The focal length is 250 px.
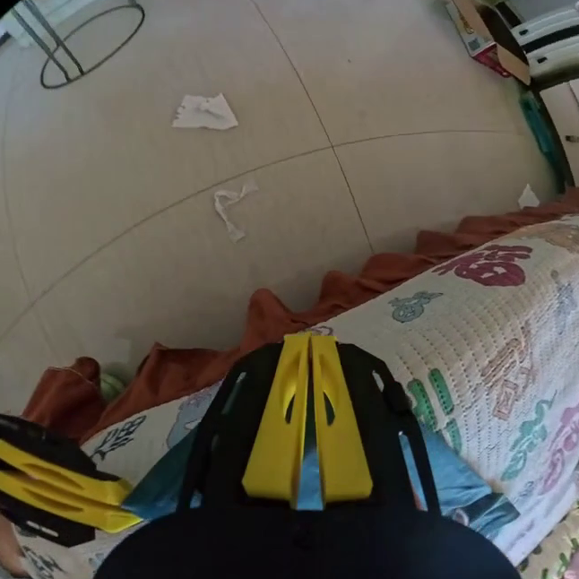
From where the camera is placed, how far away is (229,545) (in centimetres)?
3.3

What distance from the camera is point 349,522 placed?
0.036m

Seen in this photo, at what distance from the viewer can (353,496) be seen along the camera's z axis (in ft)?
0.154

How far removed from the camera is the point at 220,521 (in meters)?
0.038

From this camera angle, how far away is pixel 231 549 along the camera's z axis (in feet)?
0.106

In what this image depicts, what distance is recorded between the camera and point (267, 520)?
38mm

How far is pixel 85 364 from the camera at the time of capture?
1.645ft
